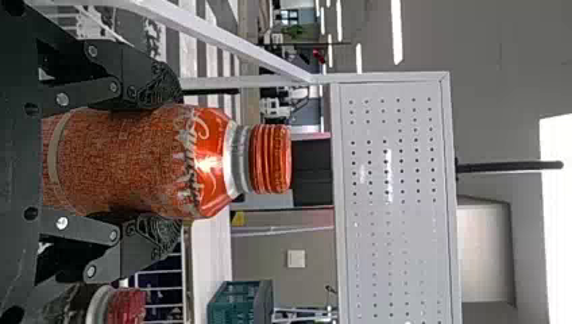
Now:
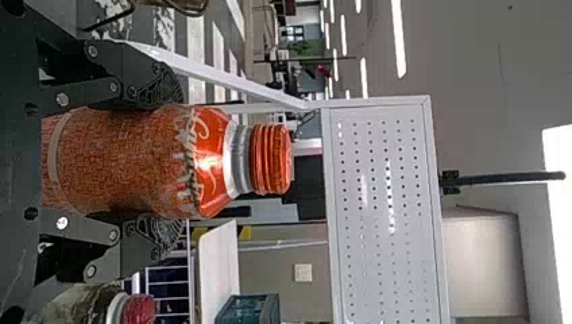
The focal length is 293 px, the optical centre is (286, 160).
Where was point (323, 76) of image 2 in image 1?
[317, 61]
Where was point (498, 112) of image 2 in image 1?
[495, 101]
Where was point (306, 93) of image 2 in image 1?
hidden
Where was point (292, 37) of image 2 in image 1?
[286, 21]
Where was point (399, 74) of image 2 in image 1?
[396, 61]
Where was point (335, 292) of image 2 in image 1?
[341, 282]
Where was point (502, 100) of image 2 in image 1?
[500, 88]
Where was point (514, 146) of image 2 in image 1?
[510, 135]
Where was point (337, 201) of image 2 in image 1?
[346, 186]
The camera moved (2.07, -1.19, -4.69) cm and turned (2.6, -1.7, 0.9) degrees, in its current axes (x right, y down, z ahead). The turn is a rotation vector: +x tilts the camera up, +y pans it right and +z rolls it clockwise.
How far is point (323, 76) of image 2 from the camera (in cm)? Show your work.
In image 1: (317, 61)
Lens distortion: small
Corrected for the turn = (317, 61) rotated by (-2.6, 1.7, -0.9) degrees = (324, 75)
Parallax in x = 324 - 323 = 1 px, too small to triangulate
Depth by eye: about 731.6 cm
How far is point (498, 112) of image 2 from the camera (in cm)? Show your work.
In image 1: (495, 101)
Lens distortion: small
Corrected for the turn = (495, 101) rotated by (-2.6, 1.7, -0.9) degrees = (506, 110)
Parallax in x = 506 - 498 = 8 px, too small to triangulate
Depth by eye: about 221.3 cm
